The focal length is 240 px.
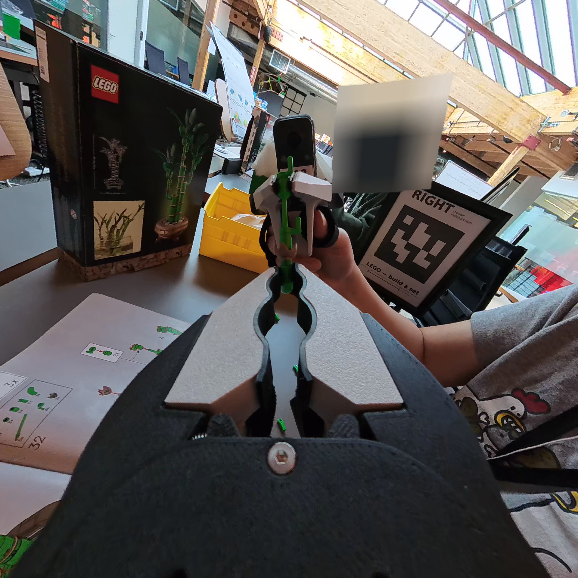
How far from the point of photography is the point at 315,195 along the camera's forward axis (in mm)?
166

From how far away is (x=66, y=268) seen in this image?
342 millimetres

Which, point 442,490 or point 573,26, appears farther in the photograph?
point 573,26

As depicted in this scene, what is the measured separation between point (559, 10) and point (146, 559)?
7598 millimetres

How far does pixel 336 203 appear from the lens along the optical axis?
0.23 m

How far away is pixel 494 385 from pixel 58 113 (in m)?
0.59

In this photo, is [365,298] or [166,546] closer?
[166,546]

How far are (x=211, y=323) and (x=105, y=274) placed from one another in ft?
1.18

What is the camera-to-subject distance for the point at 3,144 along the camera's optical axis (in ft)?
0.78

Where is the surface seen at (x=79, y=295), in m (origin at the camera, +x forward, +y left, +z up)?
(0.318, 0.276, -0.008)

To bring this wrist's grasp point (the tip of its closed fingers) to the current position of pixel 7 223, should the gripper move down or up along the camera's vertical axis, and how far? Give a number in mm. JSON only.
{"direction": "up", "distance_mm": 82}

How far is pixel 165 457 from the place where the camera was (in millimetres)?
51

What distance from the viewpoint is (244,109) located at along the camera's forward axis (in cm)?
122.4

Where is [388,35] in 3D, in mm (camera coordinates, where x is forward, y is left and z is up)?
(4451, -1832, 4650)

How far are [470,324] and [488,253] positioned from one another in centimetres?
114.9

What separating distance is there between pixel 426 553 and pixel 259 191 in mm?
181

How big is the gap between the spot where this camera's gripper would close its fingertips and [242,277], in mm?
369

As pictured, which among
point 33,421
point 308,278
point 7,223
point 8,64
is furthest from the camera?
point 8,64

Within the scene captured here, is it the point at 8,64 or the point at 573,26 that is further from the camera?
the point at 573,26

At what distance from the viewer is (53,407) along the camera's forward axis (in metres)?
0.21

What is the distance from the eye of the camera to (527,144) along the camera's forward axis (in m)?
4.88

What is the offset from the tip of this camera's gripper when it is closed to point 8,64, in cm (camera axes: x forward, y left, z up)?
(109.8, 144.7, 114.1)

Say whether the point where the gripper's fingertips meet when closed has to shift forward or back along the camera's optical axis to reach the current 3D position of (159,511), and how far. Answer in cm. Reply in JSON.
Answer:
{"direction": "back", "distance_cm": 10.9}

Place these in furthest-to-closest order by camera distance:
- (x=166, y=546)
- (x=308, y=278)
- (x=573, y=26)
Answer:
1. (x=573, y=26)
2. (x=308, y=278)
3. (x=166, y=546)

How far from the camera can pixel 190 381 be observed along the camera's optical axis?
0.07 metres

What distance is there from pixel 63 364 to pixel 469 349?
0.51 meters

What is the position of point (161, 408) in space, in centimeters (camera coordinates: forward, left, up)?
(6.4, 3.3, -3.1)
